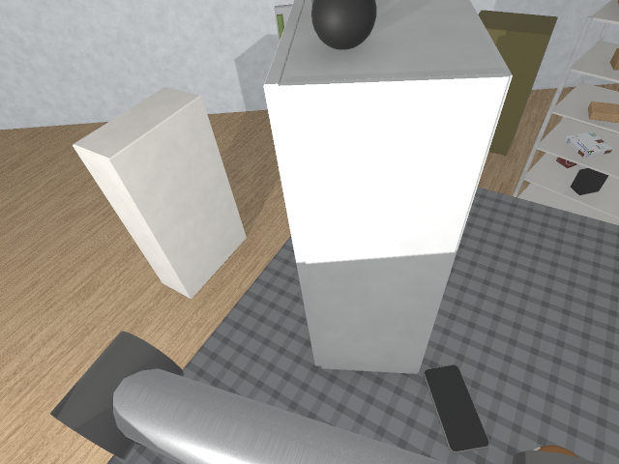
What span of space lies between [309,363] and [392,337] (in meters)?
0.22

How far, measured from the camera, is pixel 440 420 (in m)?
0.70

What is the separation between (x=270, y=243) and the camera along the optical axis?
6.109ft

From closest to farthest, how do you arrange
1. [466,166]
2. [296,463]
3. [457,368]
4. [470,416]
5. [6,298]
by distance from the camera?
[296,463] → [466,166] → [470,416] → [457,368] → [6,298]

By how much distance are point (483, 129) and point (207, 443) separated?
373 millimetres

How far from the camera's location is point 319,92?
336mm

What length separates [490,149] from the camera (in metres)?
2.17

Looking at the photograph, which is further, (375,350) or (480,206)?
(480,206)

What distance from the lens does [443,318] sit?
844mm

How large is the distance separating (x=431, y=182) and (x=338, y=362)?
48.3 cm

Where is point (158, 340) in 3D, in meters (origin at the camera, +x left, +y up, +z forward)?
(0.622, -0.447, 1.555)

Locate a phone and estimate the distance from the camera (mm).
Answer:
(456,409), 708 mm

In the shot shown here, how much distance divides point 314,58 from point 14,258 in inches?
87.14

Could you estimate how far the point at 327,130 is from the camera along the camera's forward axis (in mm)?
365

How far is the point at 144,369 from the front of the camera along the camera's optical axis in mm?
413

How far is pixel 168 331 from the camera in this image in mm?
1581

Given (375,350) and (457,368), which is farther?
(457,368)

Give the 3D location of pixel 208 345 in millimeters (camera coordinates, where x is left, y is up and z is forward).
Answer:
(227, -255, 849)
